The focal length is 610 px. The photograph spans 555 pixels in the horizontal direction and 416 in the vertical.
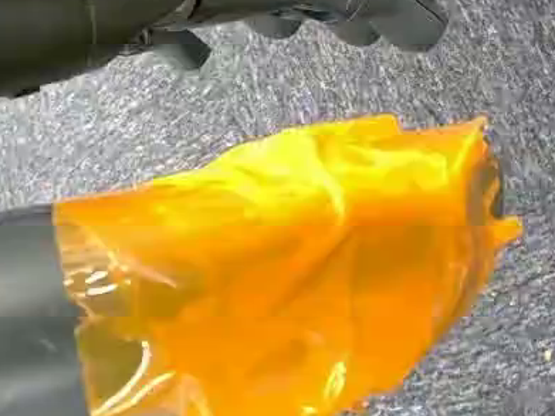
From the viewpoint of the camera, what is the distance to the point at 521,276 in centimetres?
59.1

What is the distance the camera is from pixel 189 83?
0.881 meters

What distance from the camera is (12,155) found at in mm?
1118

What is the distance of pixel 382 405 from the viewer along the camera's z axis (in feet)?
2.186

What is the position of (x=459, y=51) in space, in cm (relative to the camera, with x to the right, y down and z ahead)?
(19.7, -17.0, 64.9)

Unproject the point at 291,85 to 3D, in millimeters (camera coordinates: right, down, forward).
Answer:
(18, -158, 779)

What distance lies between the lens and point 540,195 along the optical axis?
58.7 cm

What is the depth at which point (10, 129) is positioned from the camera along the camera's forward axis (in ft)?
3.694

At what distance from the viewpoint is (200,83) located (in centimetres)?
86.9

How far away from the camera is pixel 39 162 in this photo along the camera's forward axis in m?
1.073

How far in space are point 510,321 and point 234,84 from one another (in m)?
0.468

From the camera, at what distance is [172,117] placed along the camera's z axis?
0.897 metres

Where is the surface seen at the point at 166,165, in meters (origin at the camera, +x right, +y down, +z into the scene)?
(-0.163, -0.064, 0.900)
